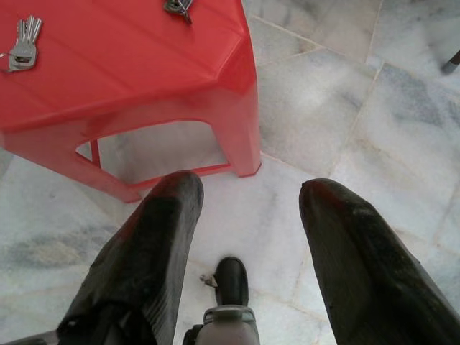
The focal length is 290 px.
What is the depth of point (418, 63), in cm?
70.4
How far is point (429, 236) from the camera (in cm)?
65.2
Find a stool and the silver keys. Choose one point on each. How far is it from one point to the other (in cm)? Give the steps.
Stool: at (129, 78), depth ≈ 23.6 cm
Silver keys: at (24, 44), depth ≈ 24.0 cm
Difference in the image plane ≈ 9.4 cm
Depth difference = 24.0 - 23.6 = 0.4 cm
Total distance = √(difference in the image plane² + depth difference²) = √(9.4² + 0.4²) = 9.4 cm
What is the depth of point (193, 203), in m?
0.087
